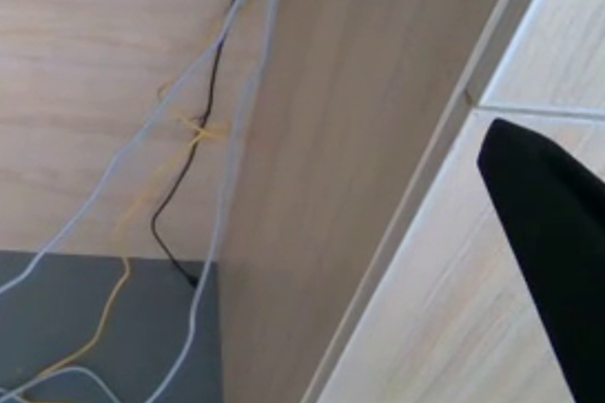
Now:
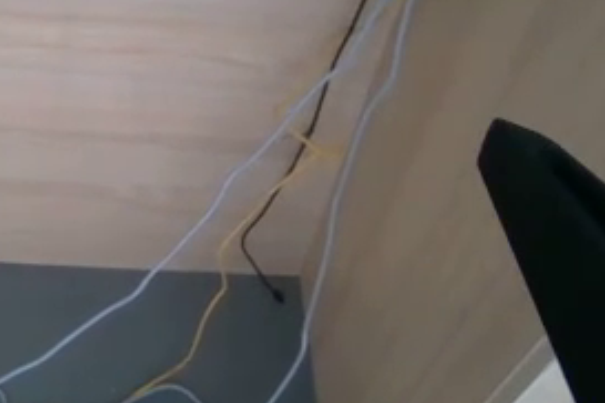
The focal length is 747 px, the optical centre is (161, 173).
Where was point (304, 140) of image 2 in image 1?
[191, 122]
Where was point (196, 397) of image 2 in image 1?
[100, 379]
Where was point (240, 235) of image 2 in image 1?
[146, 219]
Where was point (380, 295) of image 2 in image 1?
[259, 276]
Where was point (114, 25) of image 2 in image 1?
out of view
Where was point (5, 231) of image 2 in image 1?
out of view
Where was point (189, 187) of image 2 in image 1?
[94, 170]
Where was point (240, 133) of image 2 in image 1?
[137, 116]
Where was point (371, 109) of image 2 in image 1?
[258, 91]
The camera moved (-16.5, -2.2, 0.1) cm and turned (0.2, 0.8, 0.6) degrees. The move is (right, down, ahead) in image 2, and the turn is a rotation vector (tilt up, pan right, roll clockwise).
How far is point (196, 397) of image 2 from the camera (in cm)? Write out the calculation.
In image 1: (100, 379)
Lens distortion: small
Without the rotation = (100, 379) rotated by (-0.2, -0.8, -0.6) degrees = (92, 383)
Parallax in x = 92 - 196 = -104 px
Pixels from centre = 92 - 161 = -69 px
Depth = (focal length × move right - pixels from centre × move ahead) / parallax = (747 × (-16.5) - (-69) × 0.1) / (-104) = (-12325.5 - (-6.9)) / (-104) = -12318.6 / (-104) = 118.4 cm
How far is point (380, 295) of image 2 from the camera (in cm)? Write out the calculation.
In image 1: (259, 276)
Lens distortion: small
Without the rotation = (259, 276) rotated by (-0.2, -0.8, -0.6) degrees = (250, 278)
Parallax in x = 250 - 380 = -130 px
Pixels from centre = 250 - 161 = 89 px
Depth = (focal length × move right - pixels from centre × move ahead) / parallax = (747 × (-16.5) - 89 × 0.1) / (-130) = (-12325.5 - 8.9) / (-130) = -12334.4 / (-130) = 94.9 cm
